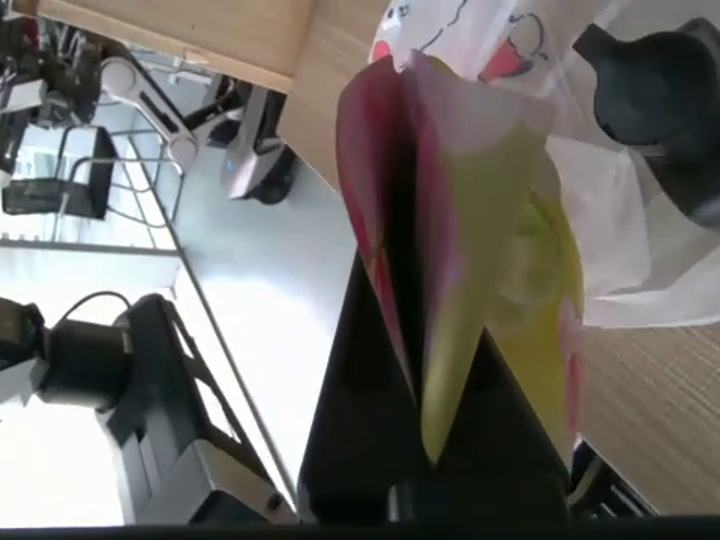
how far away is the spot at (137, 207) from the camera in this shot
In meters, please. Along the camera's viewing axis, the spot at (137, 207) is 3.25m out.
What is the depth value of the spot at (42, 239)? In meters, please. Measured from the camera, the spot at (42, 239) is 2.77m away.
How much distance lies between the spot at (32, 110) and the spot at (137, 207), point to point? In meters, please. The distance separating the spot at (32, 110) and the spot at (137, 207) is roughly 2.05m.
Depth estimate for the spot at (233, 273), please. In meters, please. The depth of the spot at (233, 273) is 2.30m.
